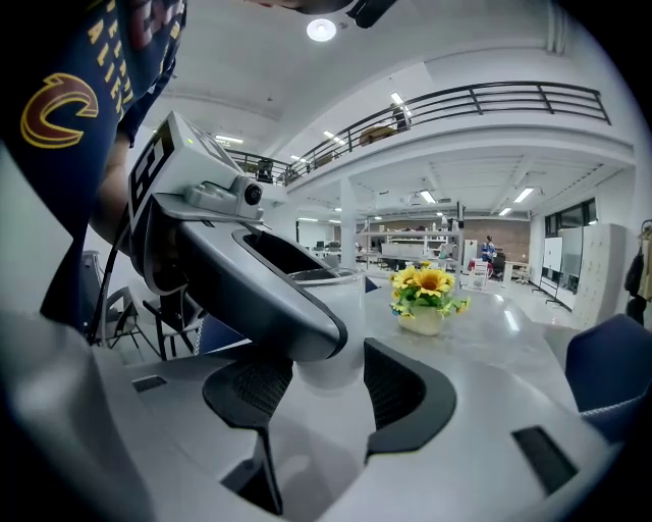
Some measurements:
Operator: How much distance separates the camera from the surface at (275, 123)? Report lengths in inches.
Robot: 179.6in
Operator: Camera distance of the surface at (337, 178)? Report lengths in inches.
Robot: 124.2in
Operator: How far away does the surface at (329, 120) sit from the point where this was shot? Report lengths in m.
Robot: 4.514m
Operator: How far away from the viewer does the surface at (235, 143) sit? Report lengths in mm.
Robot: 5269mm
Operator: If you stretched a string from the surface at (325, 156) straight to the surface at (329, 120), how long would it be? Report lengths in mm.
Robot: 2560mm
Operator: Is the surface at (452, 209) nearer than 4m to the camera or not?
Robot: yes
